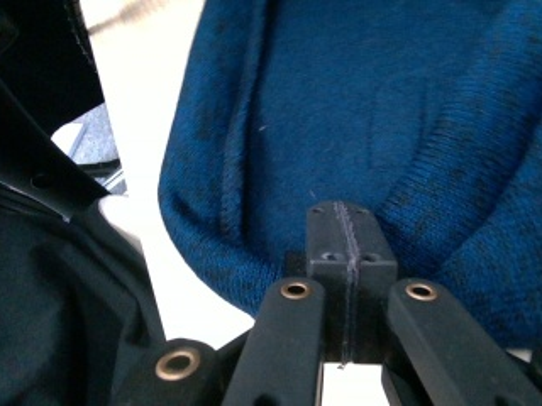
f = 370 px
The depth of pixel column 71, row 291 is 10.6 in.
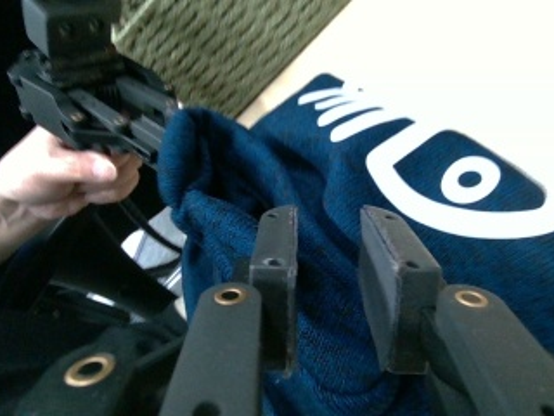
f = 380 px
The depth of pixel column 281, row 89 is 13.4 in.
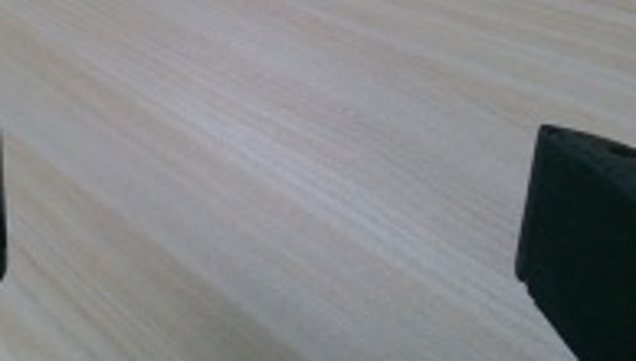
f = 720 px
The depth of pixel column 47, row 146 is 7.7 in.
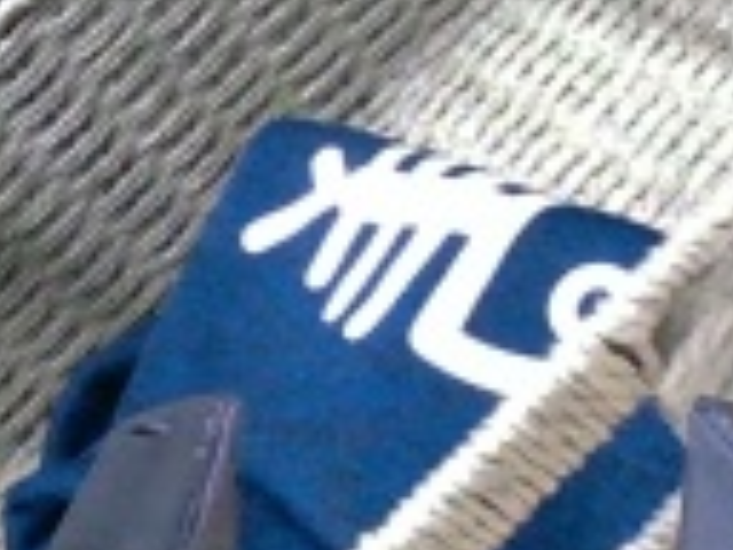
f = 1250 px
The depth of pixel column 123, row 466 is 3.4 in.
